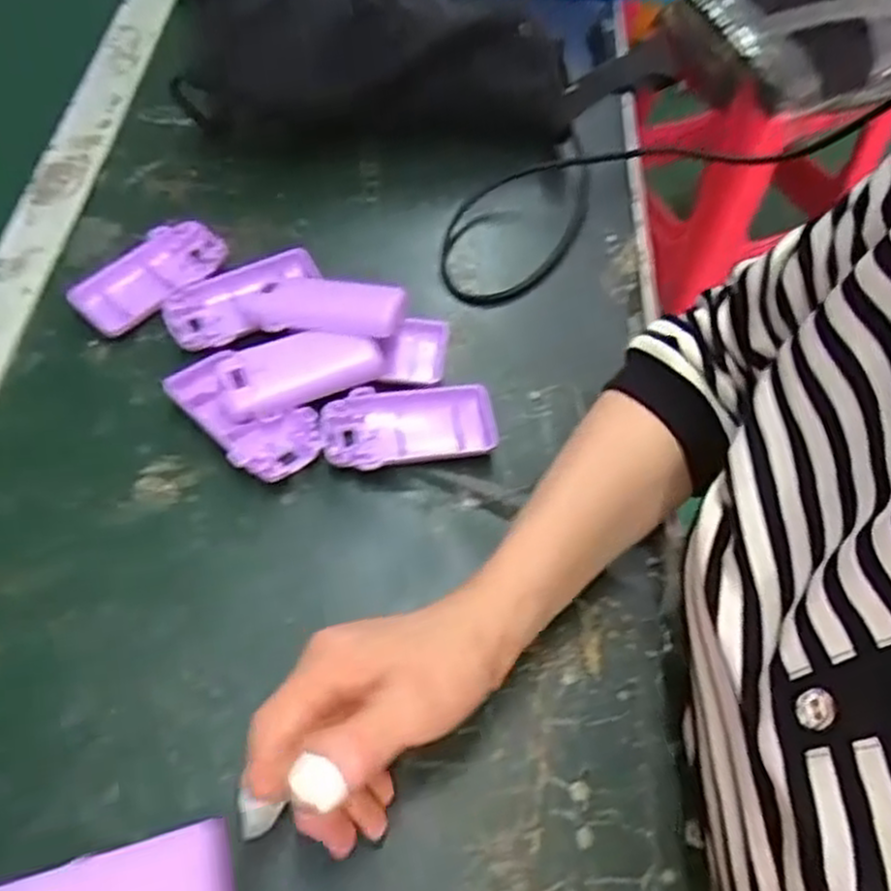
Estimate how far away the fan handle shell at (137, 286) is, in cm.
49.8
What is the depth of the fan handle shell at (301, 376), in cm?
45.3
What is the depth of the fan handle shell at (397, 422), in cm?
43.9
